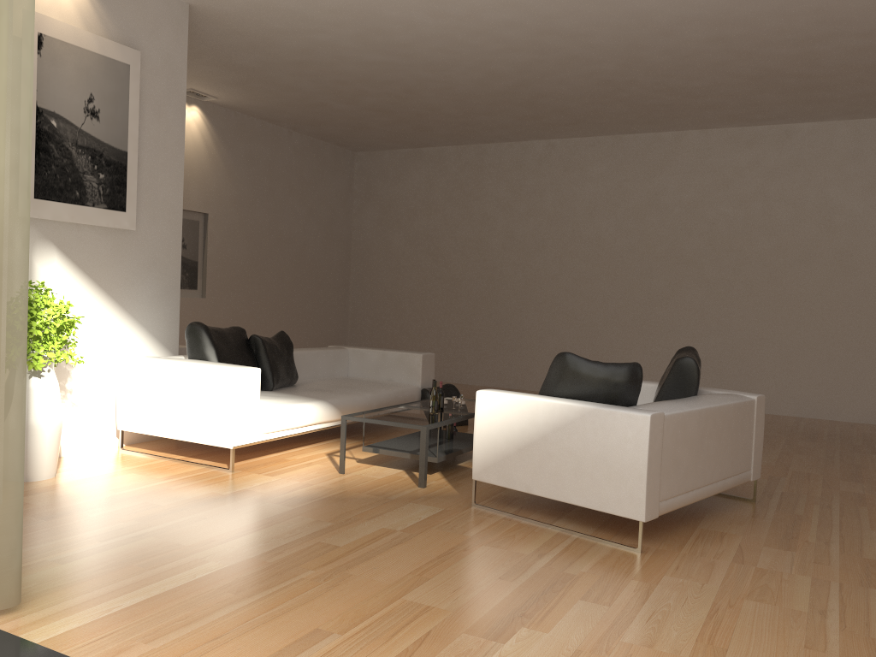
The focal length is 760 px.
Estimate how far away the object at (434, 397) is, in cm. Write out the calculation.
Edge pixels: (436, 380), (434, 415)
True span ≈ 26.9 cm
Span in pixels = √((436 - 434)² + (415 - 380)²) = 35 px
Depth = focal length × true span / span in pixels = 760 × 26.9 / 35 = 584.1 cm
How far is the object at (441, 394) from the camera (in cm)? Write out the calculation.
Edge pixels: (440, 381), (441, 412)
True span ≈ 24.2 cm
Span in pixels = √((441 - 440)² + (412 - 381)²) = 31 px
Depth = focal length × true span / span in pixels = 760 × 24.2 / 31 = 593.3 cm
